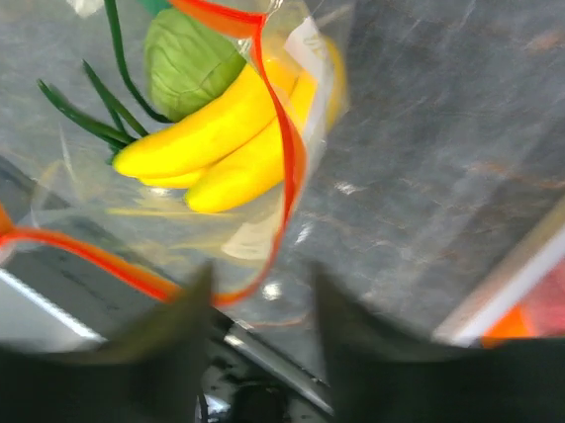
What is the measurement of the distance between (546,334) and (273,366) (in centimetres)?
27.3

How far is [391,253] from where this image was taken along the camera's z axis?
0.369 metres

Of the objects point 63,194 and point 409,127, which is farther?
point 63,194

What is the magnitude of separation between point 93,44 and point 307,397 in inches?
15.12

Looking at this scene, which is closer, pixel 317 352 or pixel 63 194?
pixel 317 352

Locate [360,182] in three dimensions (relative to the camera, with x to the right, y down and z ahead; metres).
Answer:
(0.071, -0.026, 0.356)

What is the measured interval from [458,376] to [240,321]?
40.6 cm

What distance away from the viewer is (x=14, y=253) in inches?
17.77

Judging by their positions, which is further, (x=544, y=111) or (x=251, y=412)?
(x=251, y=412)

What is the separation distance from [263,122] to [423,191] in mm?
166

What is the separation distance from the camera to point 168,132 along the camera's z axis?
270mm

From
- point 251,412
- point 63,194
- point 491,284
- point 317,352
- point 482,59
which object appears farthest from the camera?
point 63,194

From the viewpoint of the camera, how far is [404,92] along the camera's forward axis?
32.9 centimetres

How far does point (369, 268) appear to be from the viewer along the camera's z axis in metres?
0.377

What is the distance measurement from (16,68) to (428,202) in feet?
1.414

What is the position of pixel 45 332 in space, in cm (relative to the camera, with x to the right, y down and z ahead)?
(-30.5, 15.6, 47.9)

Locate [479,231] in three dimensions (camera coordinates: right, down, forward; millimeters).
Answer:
(175, 18, 348)

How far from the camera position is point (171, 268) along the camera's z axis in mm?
417

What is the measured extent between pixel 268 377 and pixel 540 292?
0.943 feet

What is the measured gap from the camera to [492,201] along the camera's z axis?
1.113 ft

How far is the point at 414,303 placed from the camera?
14.87 inches

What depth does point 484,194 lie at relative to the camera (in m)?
0.339

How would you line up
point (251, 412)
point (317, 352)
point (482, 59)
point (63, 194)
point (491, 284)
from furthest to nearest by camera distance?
1. point (63, 194)
2. point (251, 412)
3. point (491, 284)
4. point (482, 59)
5. point (317, 352)
